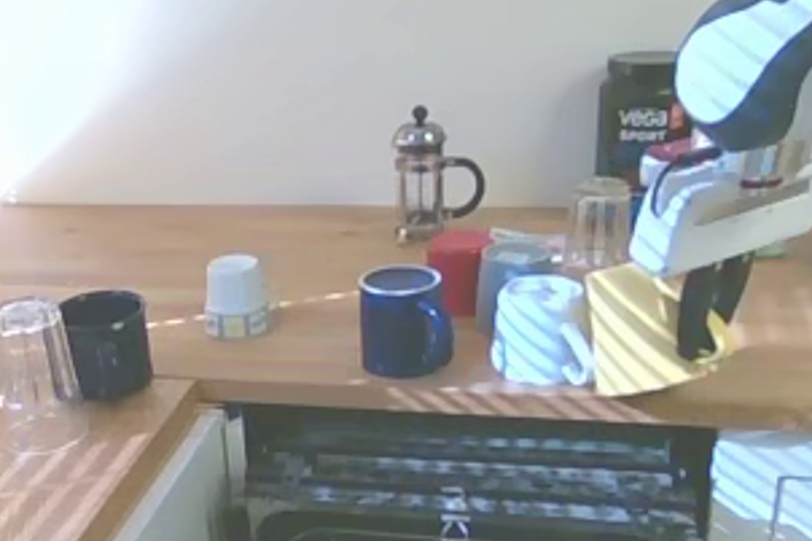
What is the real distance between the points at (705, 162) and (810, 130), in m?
0.126
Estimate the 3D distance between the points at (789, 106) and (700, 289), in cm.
24.7
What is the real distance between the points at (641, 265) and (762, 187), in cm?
10.8
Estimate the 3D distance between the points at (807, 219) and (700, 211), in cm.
14.2
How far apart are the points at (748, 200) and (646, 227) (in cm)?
9.6
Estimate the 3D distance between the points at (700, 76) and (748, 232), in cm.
22.2
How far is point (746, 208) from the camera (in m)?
0.849
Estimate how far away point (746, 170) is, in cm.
80.7
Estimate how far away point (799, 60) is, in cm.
63.2
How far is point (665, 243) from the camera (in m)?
0.813
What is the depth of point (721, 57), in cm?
67.1
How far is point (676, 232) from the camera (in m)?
0.812
